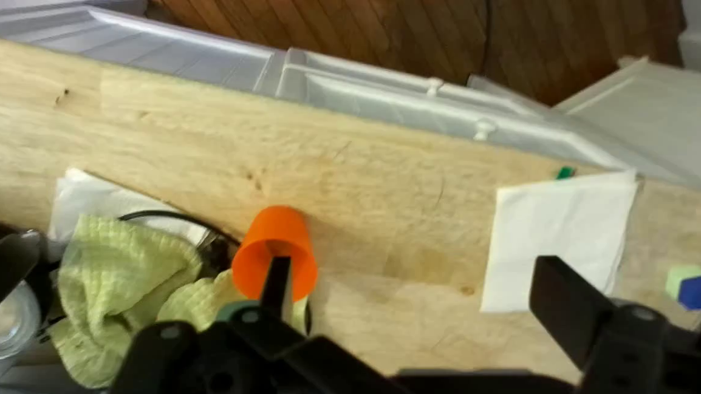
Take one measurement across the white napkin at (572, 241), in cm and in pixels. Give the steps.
True size: about 16.0 cm
Endpoints: (489, 249), (625, 236)
Size in the image = sqrt((625 - 489)^2 + (249 - 236)^2) = 137 px
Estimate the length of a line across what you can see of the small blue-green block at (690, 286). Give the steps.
True size: about 5.4 cm
Endpoints: (690, 265), (690, 310)
Size in the image = 310 - 265 = 45 px
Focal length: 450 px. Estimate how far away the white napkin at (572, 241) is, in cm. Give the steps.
Distance from the camera = focal length * true size / size in the image = 450 * 16.0 / 137 = 52.6 cm
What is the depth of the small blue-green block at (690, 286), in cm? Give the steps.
Distance from the camera = focal length * true size / size in the image = 450 * 5.4 / 45 = 54.0 cm
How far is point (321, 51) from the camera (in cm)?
120.8
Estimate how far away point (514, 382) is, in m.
0.09
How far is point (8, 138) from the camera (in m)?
0.41
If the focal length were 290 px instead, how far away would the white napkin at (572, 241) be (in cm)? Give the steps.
Distance from the camera = focal length * true size / size in the image = 290 * 16.0 / 137 = 33.9 cm
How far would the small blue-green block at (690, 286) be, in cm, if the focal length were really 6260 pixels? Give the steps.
Distance from the camera = focal length * true size / size in the image = 6260 * 5.4 / 45 = 751.2 cm
